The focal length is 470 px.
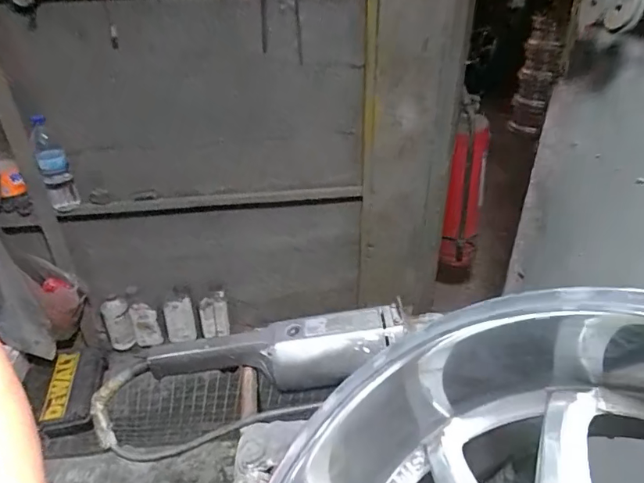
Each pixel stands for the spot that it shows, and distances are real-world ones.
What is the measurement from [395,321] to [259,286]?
37.75 inches

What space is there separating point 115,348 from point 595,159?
1382mm

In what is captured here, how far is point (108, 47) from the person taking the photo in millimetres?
1093

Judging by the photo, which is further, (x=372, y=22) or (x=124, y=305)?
(x=124, y=305)

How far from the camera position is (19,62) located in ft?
3.518

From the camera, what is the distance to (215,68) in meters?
1.223

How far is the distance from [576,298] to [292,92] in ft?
3.447

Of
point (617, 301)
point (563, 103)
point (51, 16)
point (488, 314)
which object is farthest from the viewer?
point (51, 16)

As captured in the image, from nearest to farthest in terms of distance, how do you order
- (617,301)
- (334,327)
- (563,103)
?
(617,301), (334,327), (563,103)

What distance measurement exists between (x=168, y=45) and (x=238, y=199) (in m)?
0.429

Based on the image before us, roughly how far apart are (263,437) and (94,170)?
964mm

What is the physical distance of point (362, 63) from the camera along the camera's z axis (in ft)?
3.860

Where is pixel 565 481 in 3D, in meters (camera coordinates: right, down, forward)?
(0.172, 0.170, 0.331)

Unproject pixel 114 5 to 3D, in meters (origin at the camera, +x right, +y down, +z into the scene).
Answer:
(-0.454, -0.515, 1.026)

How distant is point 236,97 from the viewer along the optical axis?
1282mm

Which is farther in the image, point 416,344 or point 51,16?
point 51,16

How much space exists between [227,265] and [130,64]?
2.094 ft

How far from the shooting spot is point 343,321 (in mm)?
621

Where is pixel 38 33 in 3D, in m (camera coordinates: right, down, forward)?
(-0.638, -0.467, 1.056)

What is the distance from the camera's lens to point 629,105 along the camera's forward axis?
0.642 m

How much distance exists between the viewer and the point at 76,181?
1229 millimetres

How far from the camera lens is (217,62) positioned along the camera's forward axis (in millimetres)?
1212

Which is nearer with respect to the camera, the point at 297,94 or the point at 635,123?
the point at 635,123
